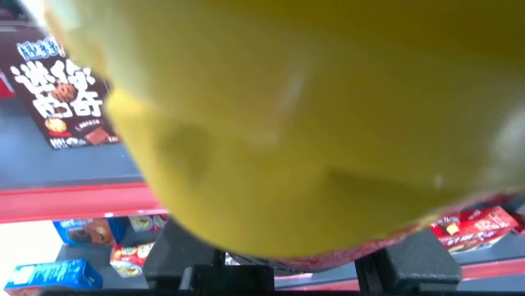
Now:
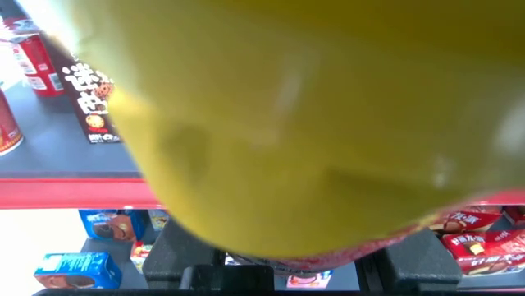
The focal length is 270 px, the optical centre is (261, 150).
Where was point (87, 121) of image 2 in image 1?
[47, 125]
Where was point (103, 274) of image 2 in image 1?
[82, 282]
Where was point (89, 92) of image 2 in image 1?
[45, 94]
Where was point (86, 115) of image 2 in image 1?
[45, 119]
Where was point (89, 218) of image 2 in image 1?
[62, 224]
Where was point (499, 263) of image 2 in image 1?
[472, 241]
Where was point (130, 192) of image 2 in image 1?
[100, 200]
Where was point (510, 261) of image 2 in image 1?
[482, 238]
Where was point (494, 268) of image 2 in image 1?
[468, 245]
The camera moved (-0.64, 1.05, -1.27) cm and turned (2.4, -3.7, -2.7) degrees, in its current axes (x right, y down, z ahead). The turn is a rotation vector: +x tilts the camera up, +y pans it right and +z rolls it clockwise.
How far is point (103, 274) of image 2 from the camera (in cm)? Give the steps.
Same point in image 1: (82, 282)
Lens distortion: small
With the camera's turn undone = (82, 282) rotated by (-2.4, 3.7, 2.7) degrees = (97, 283)
Shift in y = 283 - 274 = 9 px, too small to triangulate
Estimated depth ≈ 52.2 cm
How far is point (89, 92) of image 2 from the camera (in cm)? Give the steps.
Same point in image 1: (45, 94)
Lens distortion: small
With the camera's turn undone = (45, 94) rotated by (-2.4, 3.7, 2.7) degrees = (76, 99)
Shift in x = 76 - 89 = -13 px
Pixels from centre = 76 - 261 = -185 px
Depth = (focal length × move right - pixels from centre × move ahead) / shift = (270 × (-0.64) - (-185) × (-1.27)) / (-13) = (-172.8 - 234.95) / (-13) = -407.75 / (-13) = 31.4 cm
